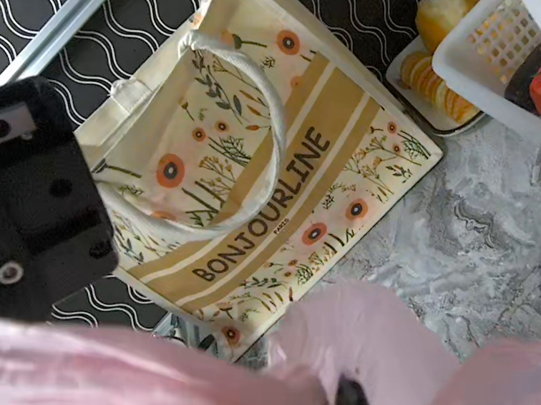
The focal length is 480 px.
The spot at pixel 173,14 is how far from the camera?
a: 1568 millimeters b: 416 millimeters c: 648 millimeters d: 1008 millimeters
c

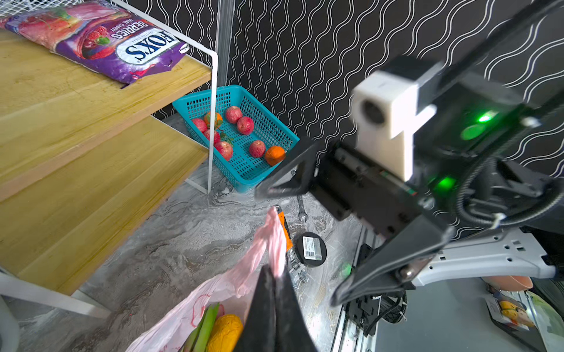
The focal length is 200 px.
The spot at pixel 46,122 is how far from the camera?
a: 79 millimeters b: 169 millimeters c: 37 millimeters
b

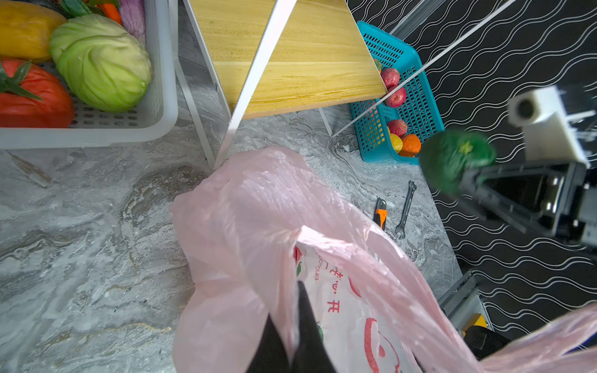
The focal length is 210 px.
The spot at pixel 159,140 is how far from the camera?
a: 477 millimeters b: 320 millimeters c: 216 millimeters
b

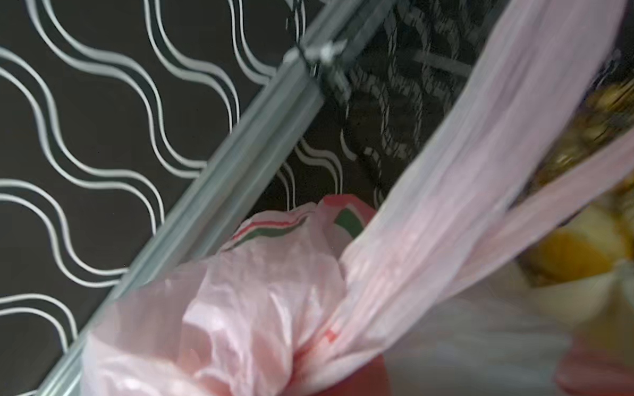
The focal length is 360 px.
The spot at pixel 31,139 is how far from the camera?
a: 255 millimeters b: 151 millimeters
b

